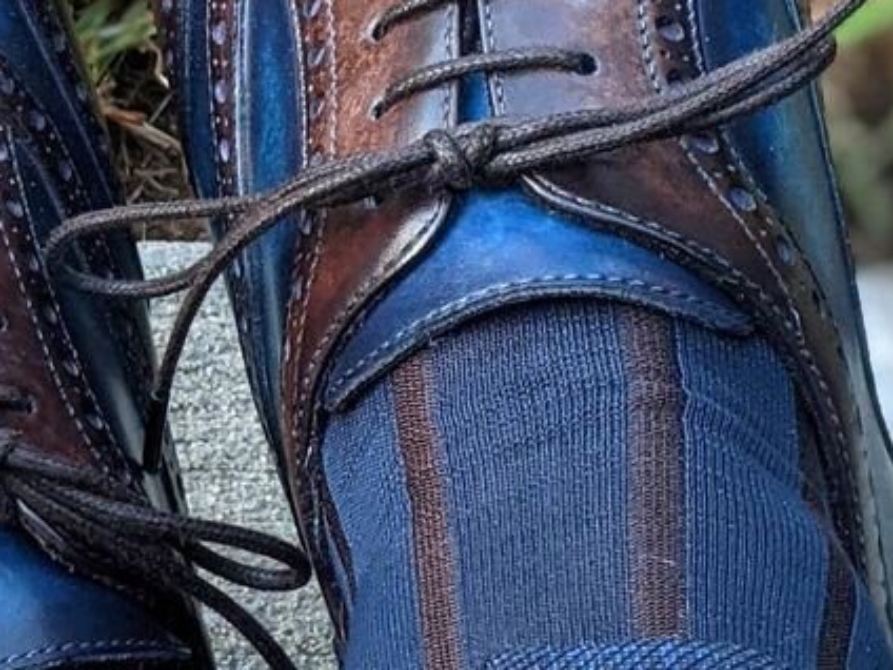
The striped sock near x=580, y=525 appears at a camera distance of 0.50 m.
